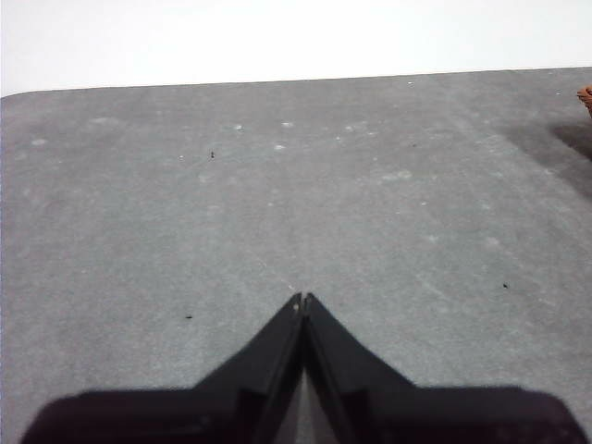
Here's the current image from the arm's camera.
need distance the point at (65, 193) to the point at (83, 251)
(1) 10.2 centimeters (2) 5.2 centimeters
1
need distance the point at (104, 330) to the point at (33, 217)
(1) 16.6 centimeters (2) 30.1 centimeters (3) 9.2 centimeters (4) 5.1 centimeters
1
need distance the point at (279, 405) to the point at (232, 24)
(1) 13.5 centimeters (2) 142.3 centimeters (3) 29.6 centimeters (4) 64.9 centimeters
4
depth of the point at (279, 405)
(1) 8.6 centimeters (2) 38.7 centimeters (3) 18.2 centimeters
1
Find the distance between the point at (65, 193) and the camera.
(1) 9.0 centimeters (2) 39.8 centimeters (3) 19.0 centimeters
2
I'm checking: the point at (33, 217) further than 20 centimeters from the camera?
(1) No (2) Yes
2
